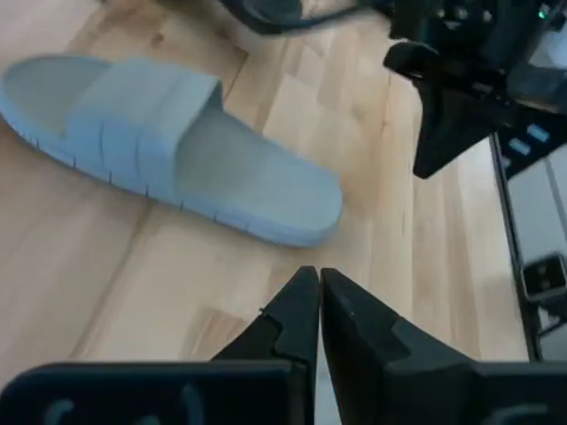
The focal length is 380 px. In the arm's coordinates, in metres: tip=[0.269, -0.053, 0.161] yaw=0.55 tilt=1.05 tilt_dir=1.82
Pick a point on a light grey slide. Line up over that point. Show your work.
Light grey slide: pixel (165, 149)
Spot straight below the gripper: (178, 392)
Error right in the image ≈ -0.044 m
Error up in the image ≈ 0.135 m
Image right, in the arm's axes = (cos(yaw), sin(yaw)) = (cos(0.55), sin(0.55)) = (0.853, 0.523)
Image up, in the arm's axes = (-sin(yaw), cos(yaw)) = (-0.523, 0.853)
Move = error right × image right + error up × image up = -0.044 × (0.853, 0.523) + 0.135 × (-0.523, 0.853) = (-0.108, 0.092) m
Target = tip + move = (0.269, -0.053) + (-0.108, 0.092) = (0.161, 0.039) m
Distance to move = √((-0.108)² + 0.092²) = 0.142 m
Already lined up (within 0.02 m)? 0.142 ≥ 0.02, so no
